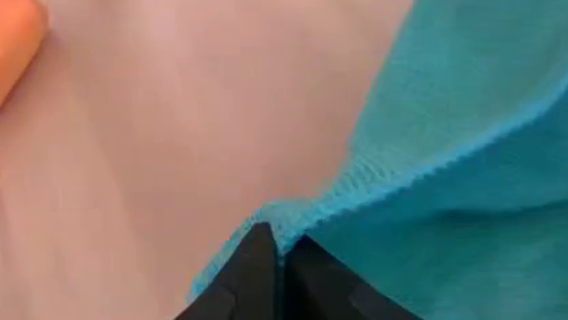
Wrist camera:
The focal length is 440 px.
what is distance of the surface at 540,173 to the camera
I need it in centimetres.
From the viewpoint of this photo, the surface at 540,173 is 16.9 centimetres away.
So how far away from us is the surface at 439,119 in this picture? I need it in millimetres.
Along the camera's viewing axis, the surface at 439,119 is 165 millimetres out.
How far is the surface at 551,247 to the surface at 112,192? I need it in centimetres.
The segment joining the surface at 551,247 and the surface at 112,192 has a length of 17.1 centimetres.
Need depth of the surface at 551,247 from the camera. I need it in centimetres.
The camera is separated from the surface at 551,247 by 16.6 centimetres.
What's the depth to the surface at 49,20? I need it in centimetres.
In this image, the depth of the surface at 49,20 is roughly 23.5 centimetres.
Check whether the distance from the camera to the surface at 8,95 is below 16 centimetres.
no
